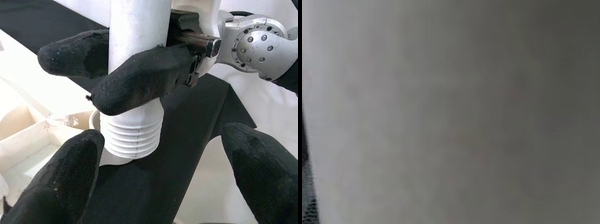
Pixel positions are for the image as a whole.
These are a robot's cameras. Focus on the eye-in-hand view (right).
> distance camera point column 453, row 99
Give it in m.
Roughly 0.048 metres.
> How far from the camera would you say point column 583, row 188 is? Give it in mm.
53 millimetres from the camera.
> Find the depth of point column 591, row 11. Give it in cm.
4.4 centimetres or so.
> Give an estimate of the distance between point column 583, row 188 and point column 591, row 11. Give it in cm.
Around 2.2 centimetres, point to point.
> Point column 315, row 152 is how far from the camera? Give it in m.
I'd estimate 0.059 metres.
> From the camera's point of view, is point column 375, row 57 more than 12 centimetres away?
Nope.
